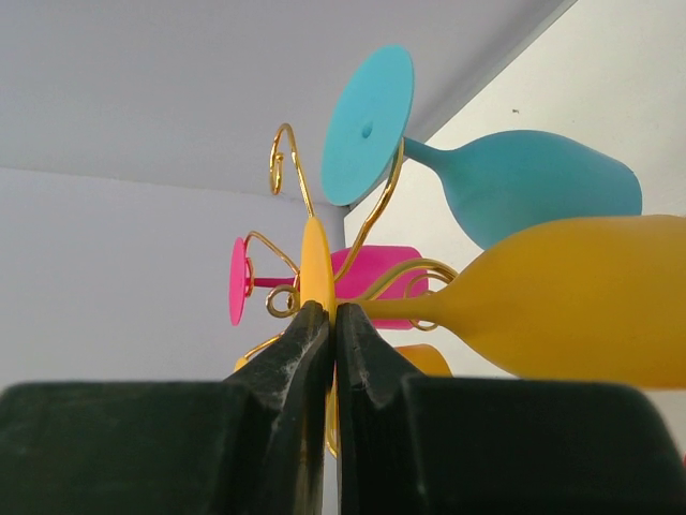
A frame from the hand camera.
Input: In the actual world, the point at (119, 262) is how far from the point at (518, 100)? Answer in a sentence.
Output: In the real scene, the point at (119, 262) and the point at (518, 100) are separated by 724mm, point to point.
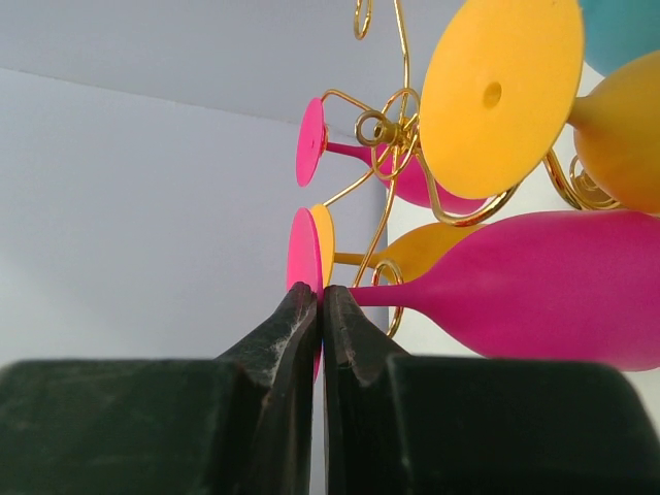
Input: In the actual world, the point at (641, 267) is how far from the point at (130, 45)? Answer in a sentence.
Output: In the real scene, the point at (641, 267) and the point at (130, 45) are separated by 790mm, point to point.
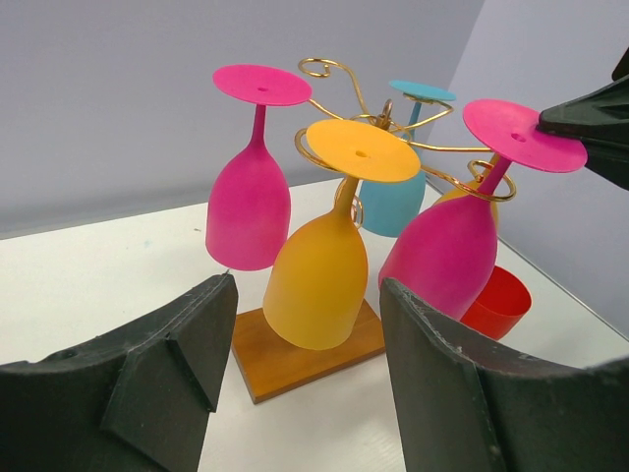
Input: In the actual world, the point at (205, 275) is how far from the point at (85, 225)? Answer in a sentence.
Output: In the real scene, the point at (205, 275) and the point at (85, 225) are separated by 225mm, point to point.
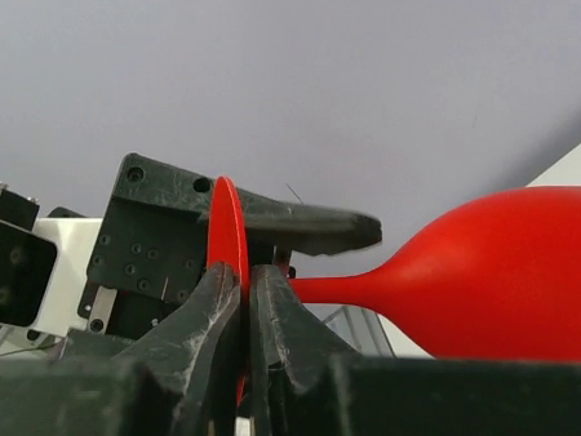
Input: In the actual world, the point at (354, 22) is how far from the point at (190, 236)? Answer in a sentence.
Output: In the real scene, the point at (354, 22) and the point at (190, 236) are separated by 432mm, point to point.
